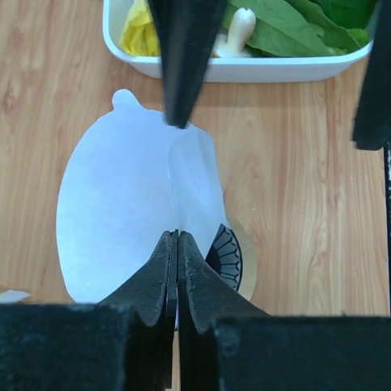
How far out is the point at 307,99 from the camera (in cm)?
48.8

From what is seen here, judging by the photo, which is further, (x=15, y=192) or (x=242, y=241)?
(x=15, y=192)

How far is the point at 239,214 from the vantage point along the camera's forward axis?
0.463 m

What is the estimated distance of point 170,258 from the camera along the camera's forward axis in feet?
0.368

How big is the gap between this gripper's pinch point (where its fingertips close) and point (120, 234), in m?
0.045

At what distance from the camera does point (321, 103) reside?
0.484 m

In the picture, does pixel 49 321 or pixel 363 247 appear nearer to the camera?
pixel 49 321

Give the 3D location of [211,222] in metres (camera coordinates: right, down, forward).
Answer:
(0.008, 0.013, 0.178)

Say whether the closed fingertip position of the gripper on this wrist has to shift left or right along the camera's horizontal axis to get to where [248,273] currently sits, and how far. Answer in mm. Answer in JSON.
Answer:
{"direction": "right", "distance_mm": 53}

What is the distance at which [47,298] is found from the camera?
1.542ft

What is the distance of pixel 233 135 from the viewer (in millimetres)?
490

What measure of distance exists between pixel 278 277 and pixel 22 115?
451mm

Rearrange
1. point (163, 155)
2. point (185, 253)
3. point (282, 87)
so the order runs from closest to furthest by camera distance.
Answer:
point (185, 253)
point (163, 155)
point (282, 87)

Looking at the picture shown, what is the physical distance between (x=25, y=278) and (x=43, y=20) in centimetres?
42.5

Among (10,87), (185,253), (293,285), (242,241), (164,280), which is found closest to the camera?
(164,280)

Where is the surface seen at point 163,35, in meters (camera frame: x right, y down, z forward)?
(-0.010, -0.051, 0.111)

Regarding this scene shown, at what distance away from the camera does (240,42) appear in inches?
18.07

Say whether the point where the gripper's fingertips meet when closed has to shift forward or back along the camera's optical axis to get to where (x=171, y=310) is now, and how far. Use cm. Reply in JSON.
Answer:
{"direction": "back", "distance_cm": 7.7}

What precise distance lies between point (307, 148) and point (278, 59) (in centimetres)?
12.3

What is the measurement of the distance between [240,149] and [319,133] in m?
0.105

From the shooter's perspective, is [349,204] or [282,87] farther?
[282,87]

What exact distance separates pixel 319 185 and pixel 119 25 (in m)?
0.348

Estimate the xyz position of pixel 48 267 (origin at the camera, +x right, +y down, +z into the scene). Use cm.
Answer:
(-20.5, 10.1, 48.0)

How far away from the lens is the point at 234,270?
25.9 centimetres

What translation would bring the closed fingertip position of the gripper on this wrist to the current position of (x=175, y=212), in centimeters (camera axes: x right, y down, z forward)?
(-0.1, -1.1, 0.8)

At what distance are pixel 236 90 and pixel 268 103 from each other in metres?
0.049

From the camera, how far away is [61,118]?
532 mm
